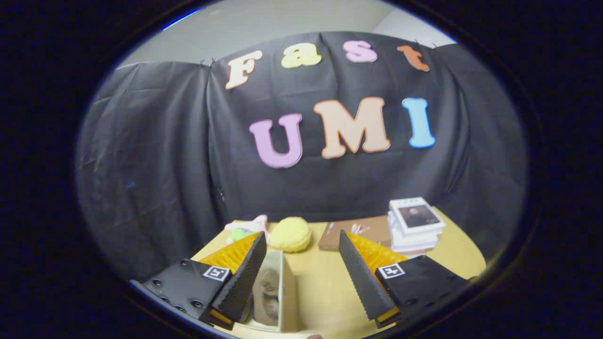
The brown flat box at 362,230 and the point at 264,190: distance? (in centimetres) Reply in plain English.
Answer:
A string stretched from the brown flat box at 362,230 to the point at 264,190 would measure 65.2 cm.
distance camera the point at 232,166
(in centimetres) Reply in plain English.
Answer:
In camera coordinates, the point at 232,166 has a depth of 96.8 cm.
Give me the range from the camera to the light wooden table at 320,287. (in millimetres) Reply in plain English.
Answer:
Looking through the camera, the light wooden table at 320,287 is about 339 mm away.
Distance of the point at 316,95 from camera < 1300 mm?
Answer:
yes
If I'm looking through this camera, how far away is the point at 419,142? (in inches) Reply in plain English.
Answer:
In this image, the depth of the point at 419,142 is roughly 26.5 in.
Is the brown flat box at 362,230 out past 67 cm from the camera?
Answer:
no
